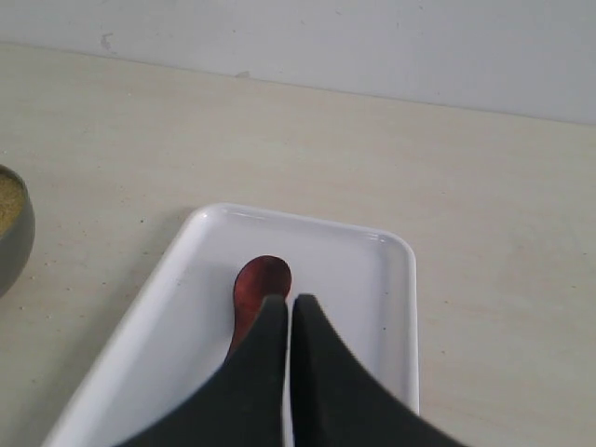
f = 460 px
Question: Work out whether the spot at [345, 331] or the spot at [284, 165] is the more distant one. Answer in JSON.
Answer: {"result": "spot at [284, 165]"}

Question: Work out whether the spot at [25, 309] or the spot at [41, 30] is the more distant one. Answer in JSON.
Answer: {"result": "spot at [41, 30]"}

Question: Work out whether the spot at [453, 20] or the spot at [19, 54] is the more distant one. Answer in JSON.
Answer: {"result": "spot at [19, 54]"}

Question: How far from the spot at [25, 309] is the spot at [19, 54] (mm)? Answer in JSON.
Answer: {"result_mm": 574}

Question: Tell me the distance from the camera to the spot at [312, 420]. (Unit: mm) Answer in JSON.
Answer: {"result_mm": 78}

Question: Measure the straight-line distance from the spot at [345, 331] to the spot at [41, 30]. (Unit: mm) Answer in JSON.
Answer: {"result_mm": 703}

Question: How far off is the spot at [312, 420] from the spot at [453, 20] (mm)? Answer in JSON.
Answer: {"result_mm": 655}

